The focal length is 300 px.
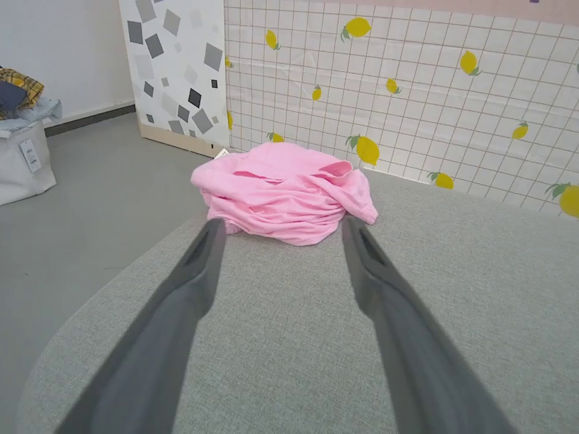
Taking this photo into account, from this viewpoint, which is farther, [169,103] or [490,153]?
[169,103]

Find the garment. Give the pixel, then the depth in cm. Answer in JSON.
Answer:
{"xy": [282, 192], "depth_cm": 32.8}

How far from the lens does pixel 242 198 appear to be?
1.061 ft

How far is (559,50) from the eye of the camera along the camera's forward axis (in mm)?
683

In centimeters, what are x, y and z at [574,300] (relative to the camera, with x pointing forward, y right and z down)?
(28.9, 27.3, 8.0)

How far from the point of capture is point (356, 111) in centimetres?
94.7

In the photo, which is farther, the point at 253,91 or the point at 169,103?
the point at 169,103

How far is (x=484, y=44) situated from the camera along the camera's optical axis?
735mm

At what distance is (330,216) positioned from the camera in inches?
13.78

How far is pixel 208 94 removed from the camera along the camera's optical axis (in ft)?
3.730

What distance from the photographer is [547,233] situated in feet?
1.277

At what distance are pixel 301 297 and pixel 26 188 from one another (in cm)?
116.2

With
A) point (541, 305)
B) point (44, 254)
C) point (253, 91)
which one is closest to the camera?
point (541, 305)

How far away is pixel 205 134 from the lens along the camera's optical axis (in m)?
1.249

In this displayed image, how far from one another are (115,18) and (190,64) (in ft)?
2.517

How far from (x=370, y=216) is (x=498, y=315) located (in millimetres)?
155

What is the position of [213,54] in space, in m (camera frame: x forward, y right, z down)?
(1.035, -0.279, -0.595)

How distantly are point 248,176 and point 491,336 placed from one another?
0.956ft
